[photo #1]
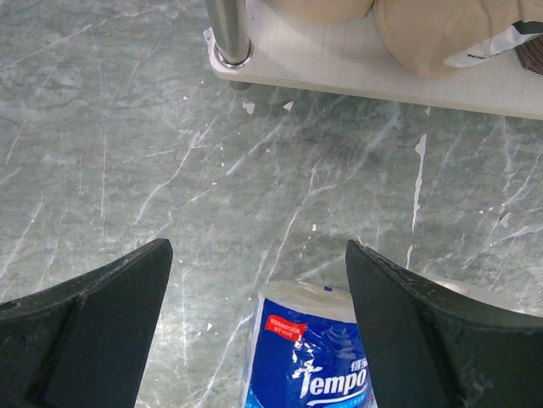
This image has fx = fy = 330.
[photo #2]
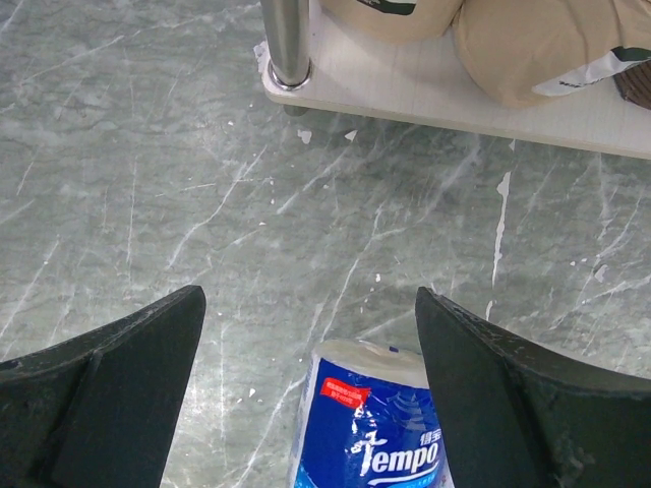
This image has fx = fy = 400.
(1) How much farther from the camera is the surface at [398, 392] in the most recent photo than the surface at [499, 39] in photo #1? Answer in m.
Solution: 0.050
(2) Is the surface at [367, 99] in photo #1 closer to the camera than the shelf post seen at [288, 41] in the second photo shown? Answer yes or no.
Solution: No
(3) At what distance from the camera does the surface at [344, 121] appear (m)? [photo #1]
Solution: 0.331
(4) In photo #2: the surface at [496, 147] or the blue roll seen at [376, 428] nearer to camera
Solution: blue roll seen at [376, 428]
